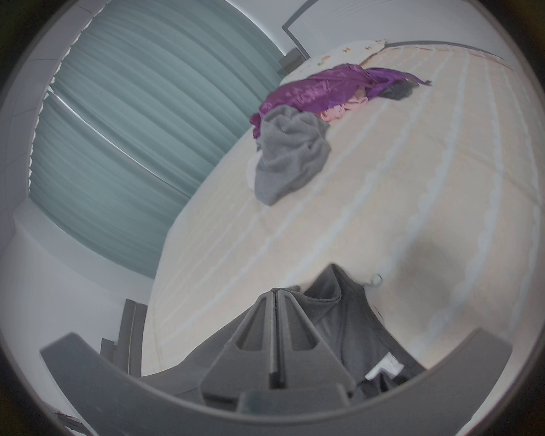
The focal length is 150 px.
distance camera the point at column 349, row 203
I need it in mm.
Somewhere near 186mm.
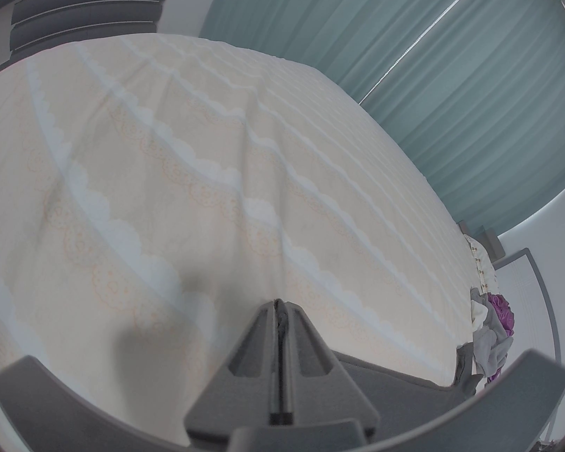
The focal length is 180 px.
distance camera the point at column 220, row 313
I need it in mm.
Somewhere near 88mm.
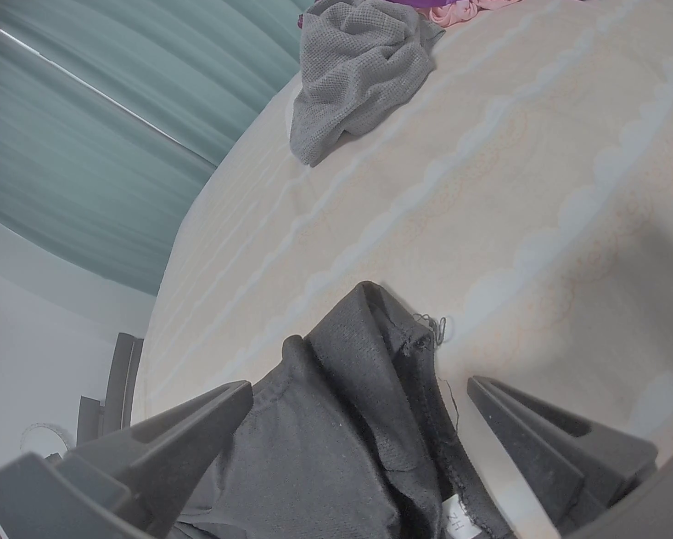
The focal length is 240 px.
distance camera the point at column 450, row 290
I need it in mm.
Somewhere near 103mm.
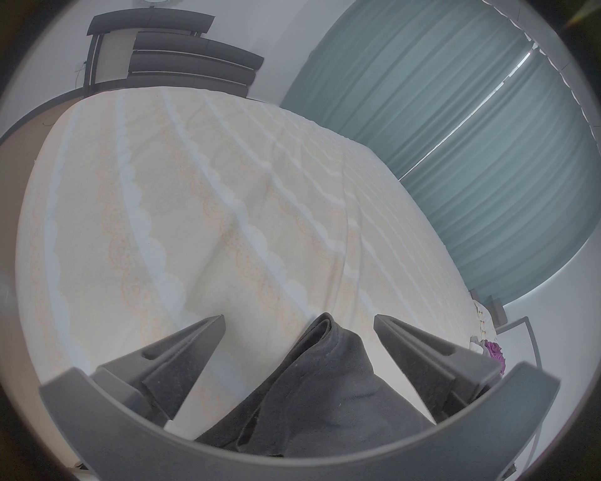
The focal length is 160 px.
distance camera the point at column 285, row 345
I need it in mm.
Somewhere near 105mm.
